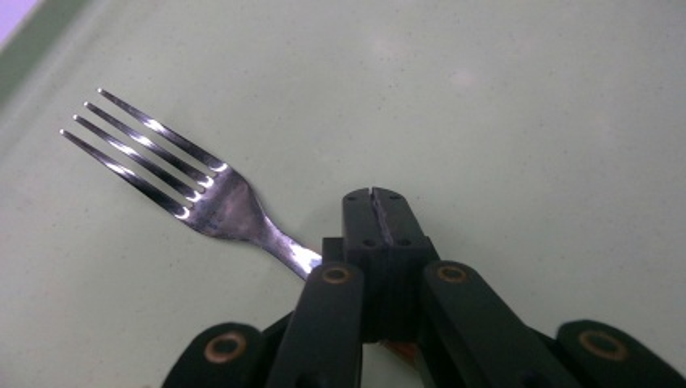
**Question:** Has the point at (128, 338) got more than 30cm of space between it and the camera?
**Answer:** No.

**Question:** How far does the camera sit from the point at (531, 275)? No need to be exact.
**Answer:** Close to 11cm.

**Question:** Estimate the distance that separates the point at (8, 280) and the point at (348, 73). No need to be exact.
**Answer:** 14cm

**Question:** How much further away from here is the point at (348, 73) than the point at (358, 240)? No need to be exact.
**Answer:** by 6cm

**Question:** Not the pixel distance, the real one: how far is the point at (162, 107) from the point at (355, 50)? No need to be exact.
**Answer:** About 8cm, straight-line.

